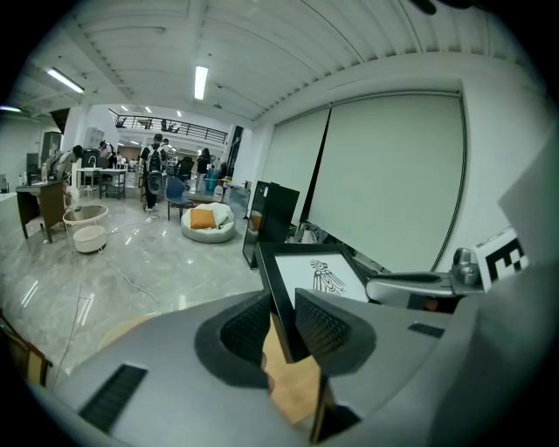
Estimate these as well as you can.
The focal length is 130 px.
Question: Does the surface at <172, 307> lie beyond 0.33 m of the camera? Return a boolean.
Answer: True

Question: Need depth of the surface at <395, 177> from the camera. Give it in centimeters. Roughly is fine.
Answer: 97 cm

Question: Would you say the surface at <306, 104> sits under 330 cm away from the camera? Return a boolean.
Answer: True

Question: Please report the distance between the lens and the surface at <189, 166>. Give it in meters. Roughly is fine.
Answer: 3.85 m

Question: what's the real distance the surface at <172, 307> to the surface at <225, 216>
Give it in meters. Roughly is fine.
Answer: 1.53 m

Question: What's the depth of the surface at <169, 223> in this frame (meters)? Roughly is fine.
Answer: 1.98 m

